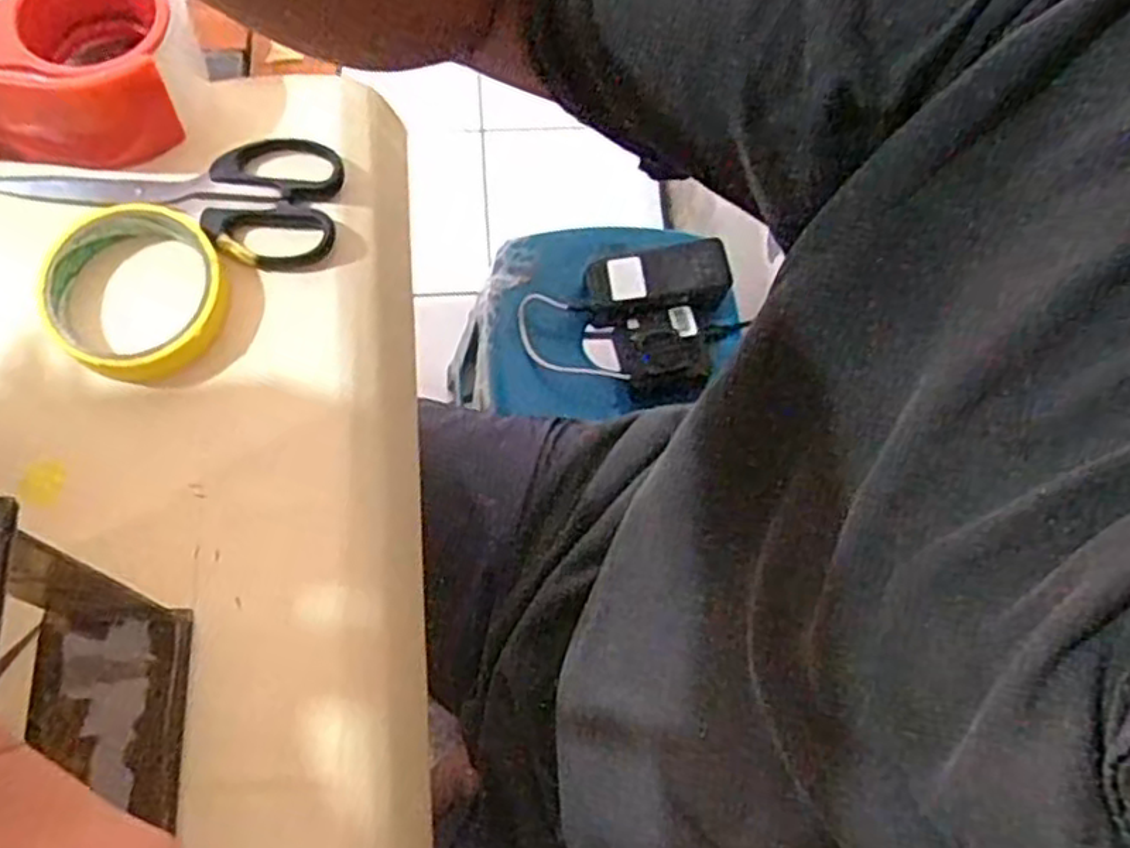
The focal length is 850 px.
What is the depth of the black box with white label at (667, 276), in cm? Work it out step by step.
Edge pixels: (584, 278), (731, 273)
True span ≈ 13.5 cm
Apparent span = √((731 - 584)² + (278 - 273)²) = 147 px
Distance = focal length · true span / apparent span = 850 · 13.5 / 147 = 78.1 cm
